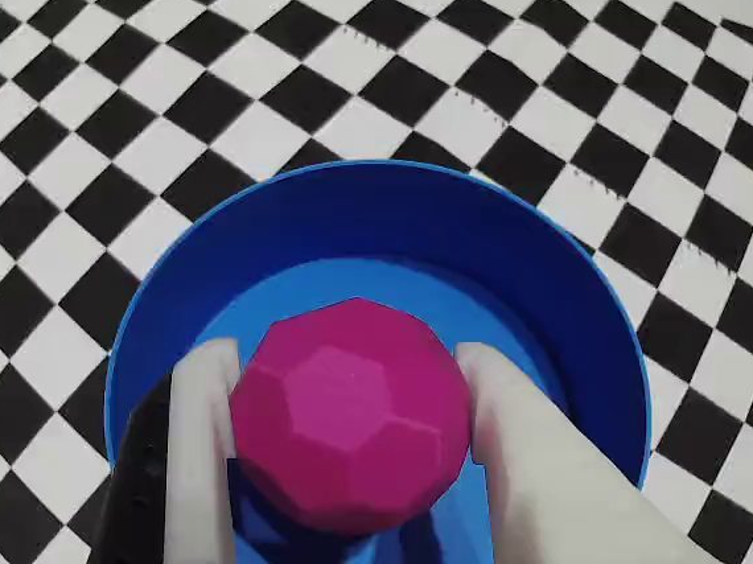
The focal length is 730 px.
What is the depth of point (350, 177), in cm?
14.9
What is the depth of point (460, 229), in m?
0.162
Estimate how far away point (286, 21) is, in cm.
21.8
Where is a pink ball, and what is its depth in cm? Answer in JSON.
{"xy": [349, 399], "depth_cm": 9.9}
